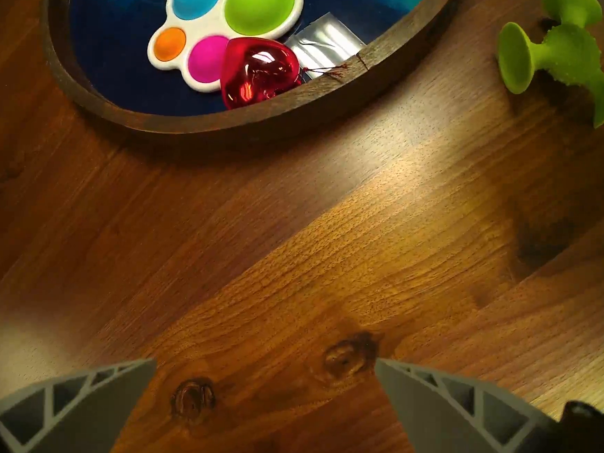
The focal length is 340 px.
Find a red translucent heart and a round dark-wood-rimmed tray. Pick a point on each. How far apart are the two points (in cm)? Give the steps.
Red translucent heart: at (259, 70), depth ~ 23.6 cm
Round dark-wood-rimmed tray: at (339, 91), depth ~ 21.5 cm
Difference across the image ~ 6.1 cm
Depth difference = 23.6 - 21.5 = 2.1 cm
Distance = sqrt(difference across the image**2 + depth difference**2) = sqrt(6.1**2 + 2.1**2) = 6.5 cm
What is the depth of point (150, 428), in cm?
31.0
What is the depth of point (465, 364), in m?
0.236
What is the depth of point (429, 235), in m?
0.242
